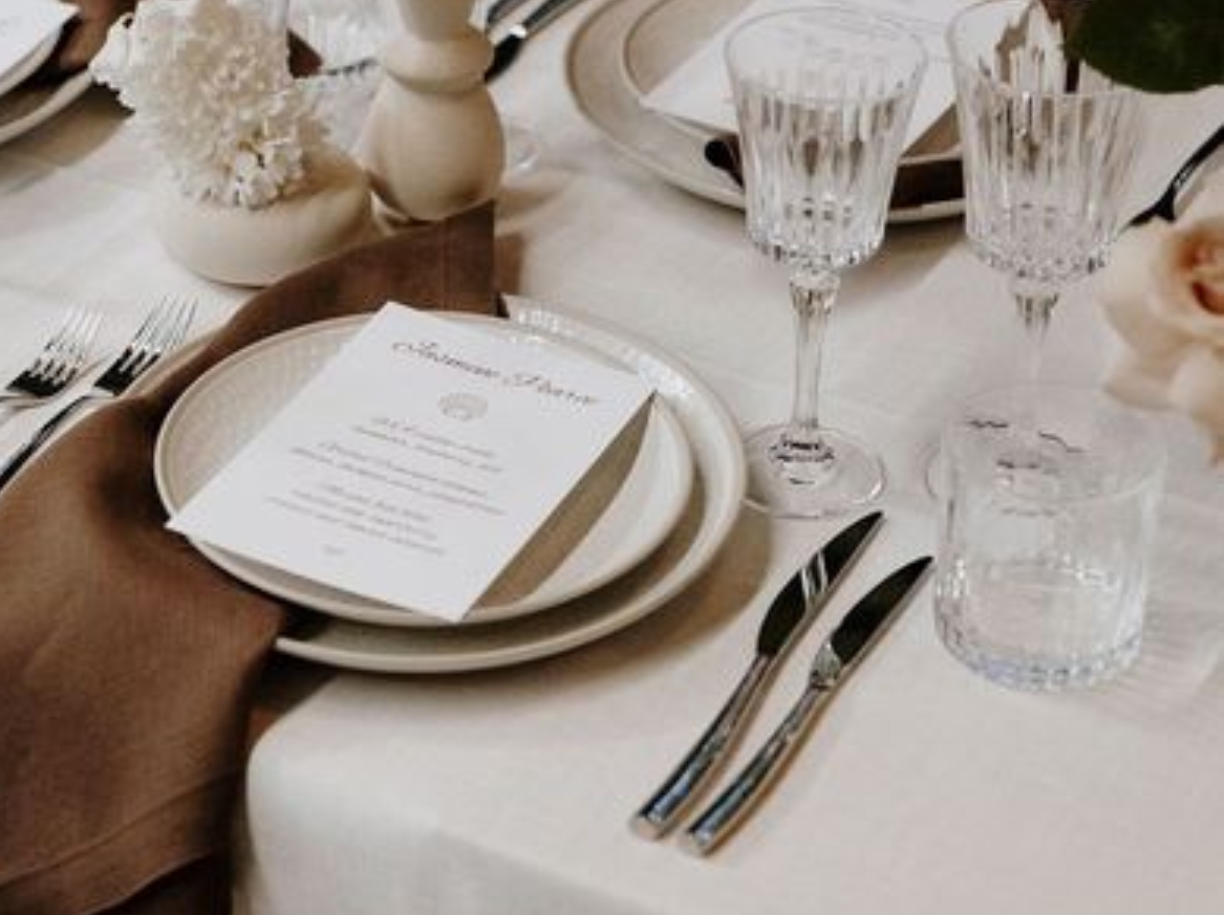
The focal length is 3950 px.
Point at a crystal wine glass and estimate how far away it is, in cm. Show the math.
Location: (816, 212)
Opposite edges: (803, 514), (822, 11)
Apparent span = √((822 − 803)² + (514 − 11)²) = 503 px
Actual span ≈ 21.3 cm
Depth = focal length × actual span ÷ apparent span = 3950 × 21.3 ÷ 503 = 167.3 cm
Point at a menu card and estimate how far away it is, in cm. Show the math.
Location: (413, 460)
Opposite edges: (193, 536), (640, 385)
Apparent span = √((640 − 193)² + (536 − 385)²) = 472 px
Actual span ≈ 19.8 cm
Depth = focal length × actual span ÷ apparent span = 3950 × 19.8 ÷ 472 = 165.7 cm
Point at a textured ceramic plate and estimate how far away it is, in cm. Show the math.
Location: (602, 602)
Opposite edges: (363, 671), (728, 413)
Apparent span = √((728 − 363)² + (671 − 413)²) = 447 px
Actual span ≈ 18.0 cm
Depth = focal length × actual span ÷ apparent span = 3950 × 18.0 ÷ 447 = 159.1 cm
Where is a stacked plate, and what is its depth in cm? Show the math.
Location: (555, 570)
Opposite edges: (158, 488), (731, 520)
Apparent span = √((731 − 158)² + (520 − 488)²) = 574 px
Actual span ≈ 23.6 cm
Depth = focal length × actual span ÷ apparent span = 3950 × 23.6 ÷ 574 = 162.4 cm
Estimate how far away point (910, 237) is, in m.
1.888
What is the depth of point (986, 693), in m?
1.562
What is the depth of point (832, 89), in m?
1.656
